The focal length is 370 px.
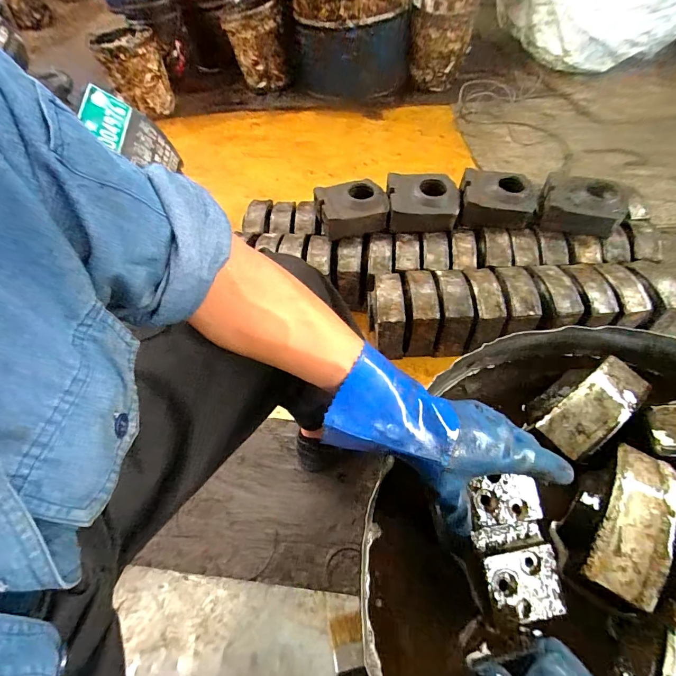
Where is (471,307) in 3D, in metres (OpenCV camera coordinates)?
(0.308, -0.072, 0.861)

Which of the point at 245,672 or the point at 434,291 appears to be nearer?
the point at 245,672

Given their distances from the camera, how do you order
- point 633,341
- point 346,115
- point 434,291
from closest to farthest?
point 633,341 < point 434,291 < point 346,115

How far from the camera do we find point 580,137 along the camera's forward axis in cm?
168.9

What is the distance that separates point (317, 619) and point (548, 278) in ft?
2.851

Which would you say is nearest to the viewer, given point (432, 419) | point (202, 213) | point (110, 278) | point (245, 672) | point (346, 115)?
point (110, 278)

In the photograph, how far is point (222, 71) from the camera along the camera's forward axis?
7.147 feet

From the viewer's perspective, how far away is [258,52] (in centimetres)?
193.2

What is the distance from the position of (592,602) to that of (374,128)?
193.5cm

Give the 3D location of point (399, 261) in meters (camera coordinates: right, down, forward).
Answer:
(0.161, -0.203, 0.982)

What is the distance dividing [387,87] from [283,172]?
82.3cm

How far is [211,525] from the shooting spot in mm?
760

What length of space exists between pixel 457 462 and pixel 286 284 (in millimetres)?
229

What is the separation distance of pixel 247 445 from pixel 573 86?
234.4cm

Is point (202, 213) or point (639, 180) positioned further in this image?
point (639, 180)

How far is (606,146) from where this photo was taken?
1.587 meters

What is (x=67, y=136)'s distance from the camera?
0.728 feet

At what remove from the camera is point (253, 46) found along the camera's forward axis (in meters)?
1.910

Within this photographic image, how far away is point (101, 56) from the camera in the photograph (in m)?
1.880

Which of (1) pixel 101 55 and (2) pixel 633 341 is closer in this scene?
(2) pixel 633 341

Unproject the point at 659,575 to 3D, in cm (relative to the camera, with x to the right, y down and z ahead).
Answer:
(30.1, 22.2, 34.8)

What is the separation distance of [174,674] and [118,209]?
76.5 centimetres

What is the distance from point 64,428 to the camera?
0.219 meters
